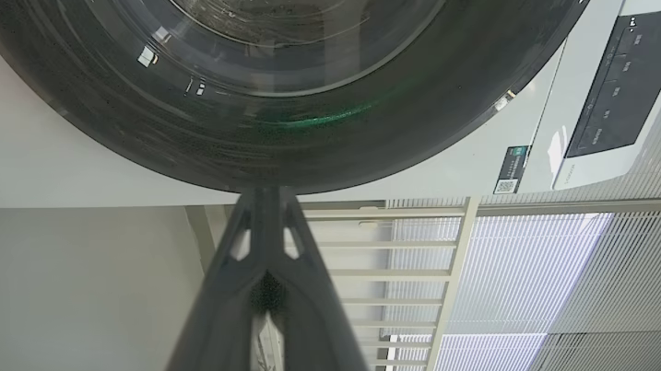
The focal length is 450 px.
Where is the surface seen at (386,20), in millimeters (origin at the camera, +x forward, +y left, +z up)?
(405, -51, 149)

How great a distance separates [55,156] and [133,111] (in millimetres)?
120

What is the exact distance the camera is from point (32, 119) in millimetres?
417

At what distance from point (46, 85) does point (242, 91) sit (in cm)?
18.1

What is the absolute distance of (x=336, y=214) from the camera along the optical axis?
1769 millimetres

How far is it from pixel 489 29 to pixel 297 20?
16.6 centimetres

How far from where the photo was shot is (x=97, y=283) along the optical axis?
1.007m

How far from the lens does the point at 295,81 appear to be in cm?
43.9

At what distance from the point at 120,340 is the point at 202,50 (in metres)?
1.010

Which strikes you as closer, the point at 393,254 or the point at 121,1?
the point at 121,1

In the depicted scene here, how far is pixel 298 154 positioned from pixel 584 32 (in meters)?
0.266

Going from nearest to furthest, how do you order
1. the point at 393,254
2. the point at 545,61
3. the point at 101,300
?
1. the point at 545,61
2. the point at 101,300
3. the point at 393,254

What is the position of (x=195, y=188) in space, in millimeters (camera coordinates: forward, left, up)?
(473, 145, -4)

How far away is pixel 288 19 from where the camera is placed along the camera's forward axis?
41.4cm

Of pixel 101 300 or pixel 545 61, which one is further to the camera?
pixel 101 300

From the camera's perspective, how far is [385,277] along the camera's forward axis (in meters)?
1.942

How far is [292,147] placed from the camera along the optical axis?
0.449 meters

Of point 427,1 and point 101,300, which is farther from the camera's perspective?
point 101,300

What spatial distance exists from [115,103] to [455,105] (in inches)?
12.18

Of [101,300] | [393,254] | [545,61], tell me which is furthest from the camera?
[393,254]

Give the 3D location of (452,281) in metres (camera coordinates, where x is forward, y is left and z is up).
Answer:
(1.904, -0.482, -0.383)

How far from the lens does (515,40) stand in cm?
36.8

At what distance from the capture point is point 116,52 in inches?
15.11
